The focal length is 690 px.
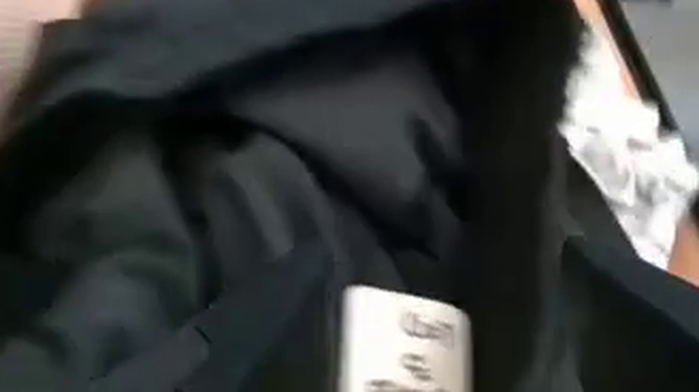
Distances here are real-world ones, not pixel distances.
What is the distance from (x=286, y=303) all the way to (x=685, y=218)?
46.2cm

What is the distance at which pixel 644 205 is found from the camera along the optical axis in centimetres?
45.6

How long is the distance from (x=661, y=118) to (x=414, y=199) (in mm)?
292

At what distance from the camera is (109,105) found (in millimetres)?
305

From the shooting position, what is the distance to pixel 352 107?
347 millimetres

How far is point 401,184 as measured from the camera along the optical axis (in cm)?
33.5

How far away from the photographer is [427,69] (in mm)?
375

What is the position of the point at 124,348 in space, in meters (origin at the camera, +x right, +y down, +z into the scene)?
(-0.080, 0.054, 0.250)

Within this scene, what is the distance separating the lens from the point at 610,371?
86 mm

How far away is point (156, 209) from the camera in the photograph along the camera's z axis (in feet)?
0.95

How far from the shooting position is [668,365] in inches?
2.85

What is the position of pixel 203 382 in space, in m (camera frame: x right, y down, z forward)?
(-0.013, 0.016, 0.062)

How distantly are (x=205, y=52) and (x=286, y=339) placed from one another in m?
0.27

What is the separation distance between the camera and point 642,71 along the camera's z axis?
1.808 feet

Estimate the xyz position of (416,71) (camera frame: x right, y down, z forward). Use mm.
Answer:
(37, -68, 372)

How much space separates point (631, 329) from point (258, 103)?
268 millimetres
